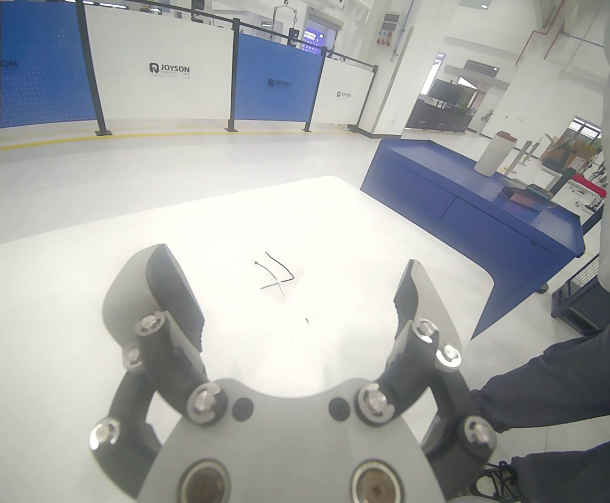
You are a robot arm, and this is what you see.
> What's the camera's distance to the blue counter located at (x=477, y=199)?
0.624 metres
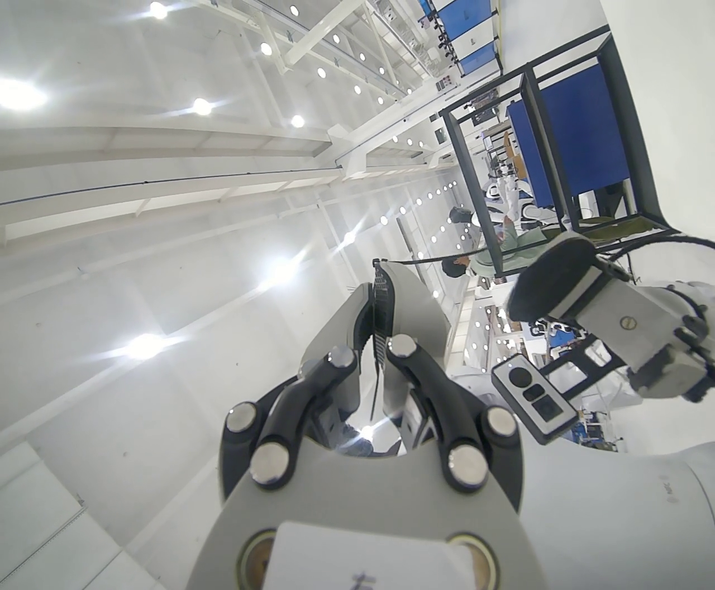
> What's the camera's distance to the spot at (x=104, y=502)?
3.130 metres
